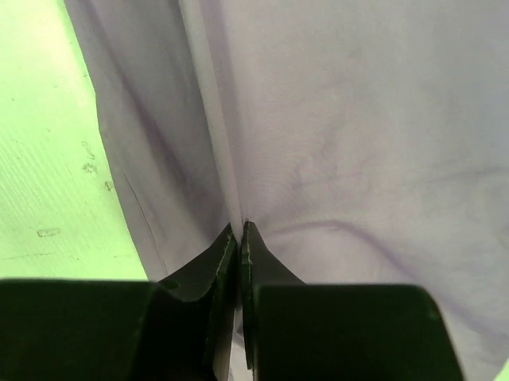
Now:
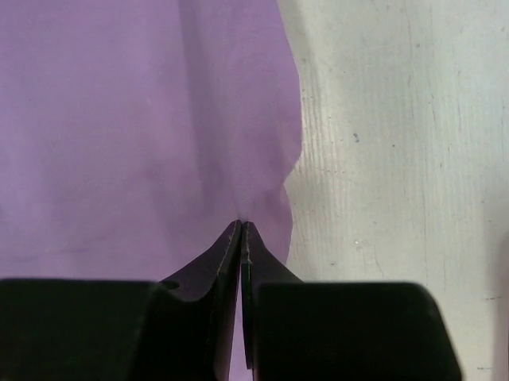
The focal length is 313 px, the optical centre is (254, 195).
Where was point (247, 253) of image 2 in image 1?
on the gripper
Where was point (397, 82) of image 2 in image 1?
out of view
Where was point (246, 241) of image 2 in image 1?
on the gripper
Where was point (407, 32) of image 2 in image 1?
out of view
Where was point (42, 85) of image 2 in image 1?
out of view
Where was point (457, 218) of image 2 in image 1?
out of view
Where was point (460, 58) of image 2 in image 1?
out of view
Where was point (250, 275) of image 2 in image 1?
on the gripper
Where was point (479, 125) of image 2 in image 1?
out of view
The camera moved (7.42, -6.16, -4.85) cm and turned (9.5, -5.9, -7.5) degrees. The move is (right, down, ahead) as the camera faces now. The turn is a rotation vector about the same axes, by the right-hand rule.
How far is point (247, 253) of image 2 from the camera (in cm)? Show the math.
Same point in image 1: it moves with the camera, so can't triangulate
Estimated depth ≈ 10.2 cm
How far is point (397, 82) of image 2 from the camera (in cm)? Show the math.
Same point in image 1: out of view, so can't triangulate
Estimated depth ≈ 21.1 cm
